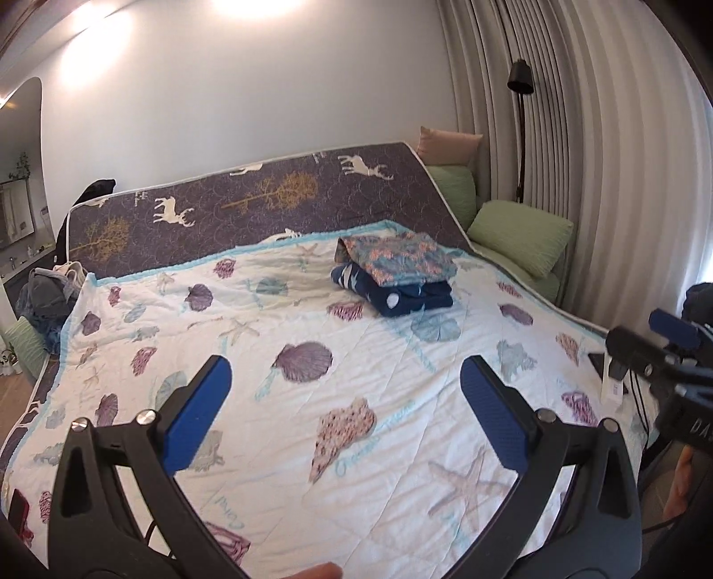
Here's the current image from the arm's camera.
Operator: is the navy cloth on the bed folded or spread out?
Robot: It's folded.
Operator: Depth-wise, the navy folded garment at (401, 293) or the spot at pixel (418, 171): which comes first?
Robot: the navy folded garment at (401, 293)
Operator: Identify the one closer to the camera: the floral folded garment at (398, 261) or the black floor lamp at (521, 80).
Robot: the floral folded garment
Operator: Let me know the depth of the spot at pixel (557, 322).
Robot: approx. 52.1 cm
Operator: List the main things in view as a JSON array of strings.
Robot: ["shell-print quilt", "dark deer-print bedding", "floral folded fabric", "navy folded fabric", "green cushions", "pink cushion", "black lamp", "curtains", "mirror", "gripper jaws with blue pads"]
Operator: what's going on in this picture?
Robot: A robot or hand-held gripper with blue pads faces a bed with a sea-themed cover and a small stack of folded fabric on it, with curtains and a lamp behind.
